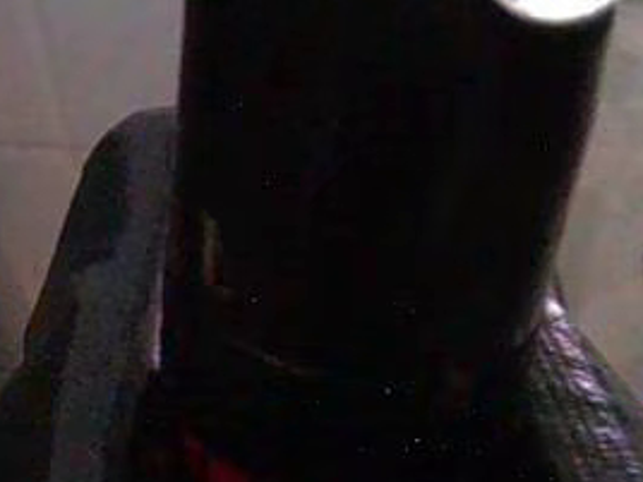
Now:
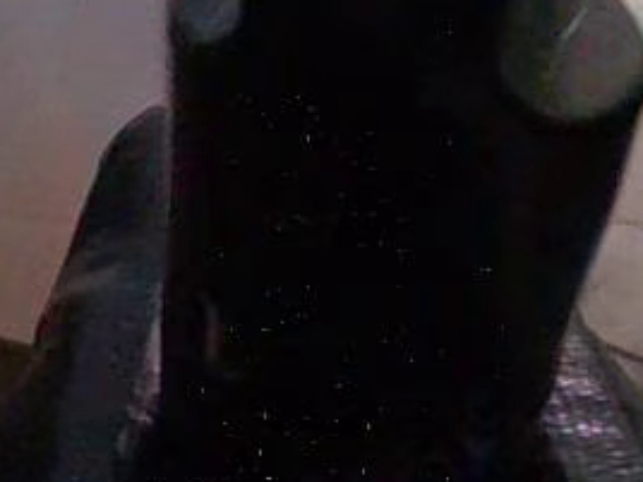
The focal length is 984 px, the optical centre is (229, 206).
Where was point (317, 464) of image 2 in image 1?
on the gripper
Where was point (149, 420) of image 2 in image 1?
on the gripper
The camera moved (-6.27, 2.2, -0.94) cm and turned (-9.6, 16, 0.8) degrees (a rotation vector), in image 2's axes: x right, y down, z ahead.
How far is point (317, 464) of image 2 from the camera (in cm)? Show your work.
Match in image 1: it moves with the camera, so can't triangulate
Estimated depth ≈ 6.0 cm
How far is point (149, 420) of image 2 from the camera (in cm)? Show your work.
Match in image 1: it moves with the camera, so can't triangulate
Estimated depth ≈ 6.3 cm
